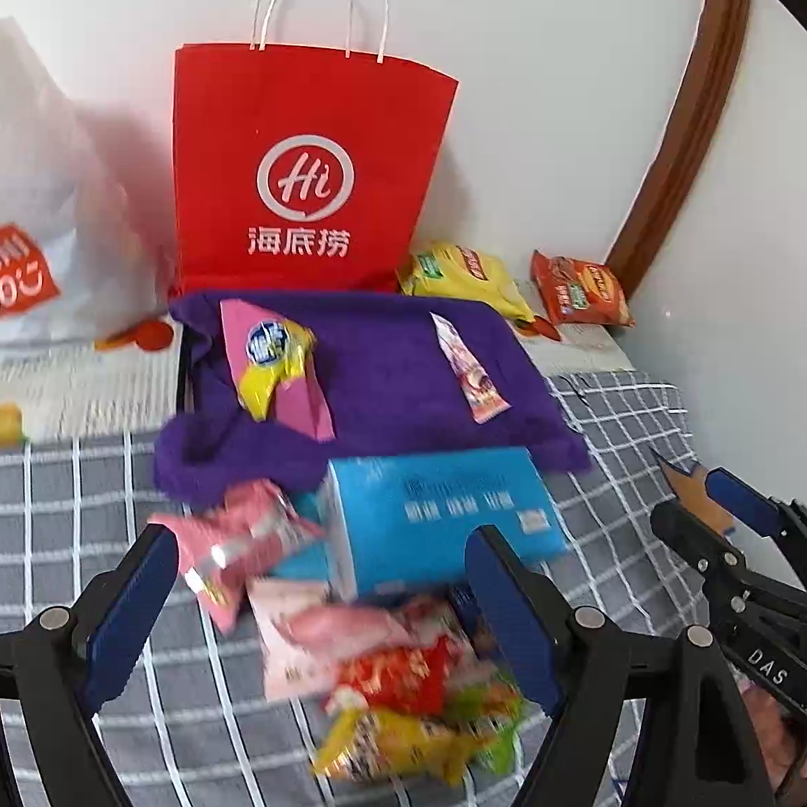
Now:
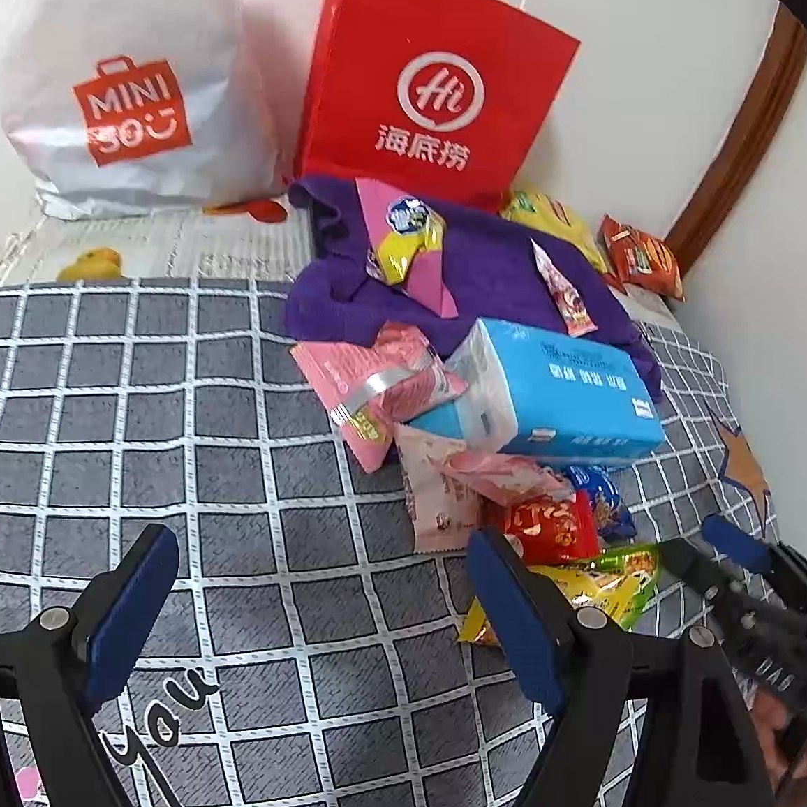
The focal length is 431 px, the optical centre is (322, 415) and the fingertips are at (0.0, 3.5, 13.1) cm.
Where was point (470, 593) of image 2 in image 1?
[327, 729]
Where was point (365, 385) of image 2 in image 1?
[208, 555]
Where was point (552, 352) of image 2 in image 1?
[413, 488]
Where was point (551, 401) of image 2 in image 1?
[403, 549]
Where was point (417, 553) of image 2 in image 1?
[270, 700]
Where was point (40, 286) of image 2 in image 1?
out of view
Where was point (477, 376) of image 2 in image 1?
[334, 522]
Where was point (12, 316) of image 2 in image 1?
out of view
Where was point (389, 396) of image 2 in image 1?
[229, 567]
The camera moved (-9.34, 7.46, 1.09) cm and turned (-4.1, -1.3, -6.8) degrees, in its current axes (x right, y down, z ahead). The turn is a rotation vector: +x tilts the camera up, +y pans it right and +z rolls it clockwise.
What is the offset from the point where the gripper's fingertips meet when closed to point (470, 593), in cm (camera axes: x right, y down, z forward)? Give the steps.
Match in image 1: (327, 729)
Lens distortion: too large to triangulate
Depth by eye ≈ 21.0 cm
Right of the camera ≈ 8.0 cm
Down from the camera ≈ 9.6 cm
From the fingertips = (right, down, depth) - fingertips = (8.0, 9.6, 21.0) - (0.0, 3.5, 13.1) = (8.0, 6.1, 7.9) cm
Between the fingers? no
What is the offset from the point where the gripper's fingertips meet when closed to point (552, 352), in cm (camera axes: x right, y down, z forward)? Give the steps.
Match in image 1: (413, 488)
Lens distortion: too large to triangulate
Depth by eye ≈ 25.2 cm
Right of the camera ≈ 15.1 cm
Down from the camera ≈ -4.1 cm
From the fingertips = (right, down, depth) - fingertips = (15.1, -4.1, 25.2) - (0.0, 3.5, 13.1) = (15.1, -7.6, 12.1) cm
Between the fingers? no
